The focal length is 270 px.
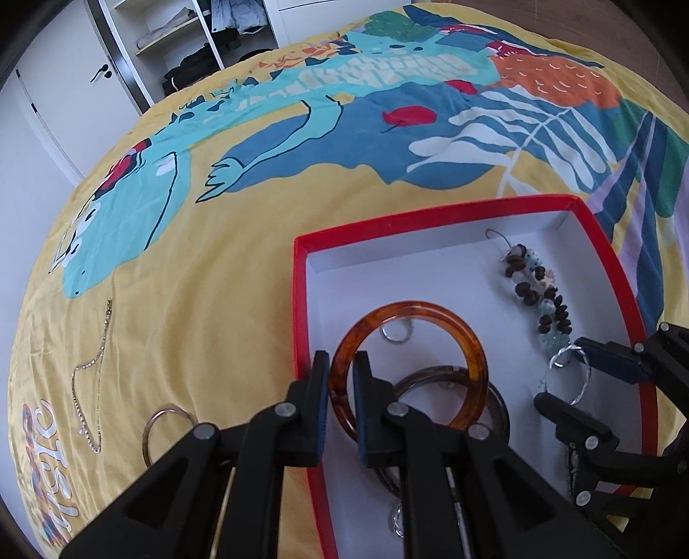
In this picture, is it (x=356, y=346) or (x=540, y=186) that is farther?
(x=540, y=186)

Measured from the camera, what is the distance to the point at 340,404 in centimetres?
11.3

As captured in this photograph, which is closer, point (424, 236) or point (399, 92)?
point (424, 236)

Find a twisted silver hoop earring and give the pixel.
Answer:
(578, 387)

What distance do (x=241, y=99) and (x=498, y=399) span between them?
0.565 metres

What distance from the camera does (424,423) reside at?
7.0 centimetres

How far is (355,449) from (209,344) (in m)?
0.115

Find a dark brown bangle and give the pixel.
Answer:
(495, 395)

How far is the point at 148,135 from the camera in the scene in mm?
438

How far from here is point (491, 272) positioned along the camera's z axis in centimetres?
14.9

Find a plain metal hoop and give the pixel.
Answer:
(166, 422)

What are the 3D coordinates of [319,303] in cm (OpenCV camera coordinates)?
(-1.3, 0.8, 16.0)

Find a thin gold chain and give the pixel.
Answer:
[97, 374]

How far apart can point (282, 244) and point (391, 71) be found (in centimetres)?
37.7

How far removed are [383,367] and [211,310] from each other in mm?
123

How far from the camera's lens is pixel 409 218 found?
0.139 m

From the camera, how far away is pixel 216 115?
36.4cm

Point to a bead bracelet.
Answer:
(538, 296)

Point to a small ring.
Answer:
[398,333]

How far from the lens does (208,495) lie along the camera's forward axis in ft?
0.152

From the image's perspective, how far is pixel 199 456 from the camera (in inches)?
2.11

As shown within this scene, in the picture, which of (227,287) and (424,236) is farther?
(227,287)

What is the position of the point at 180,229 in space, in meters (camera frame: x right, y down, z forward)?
(-0.158, -0.059, 0.221)
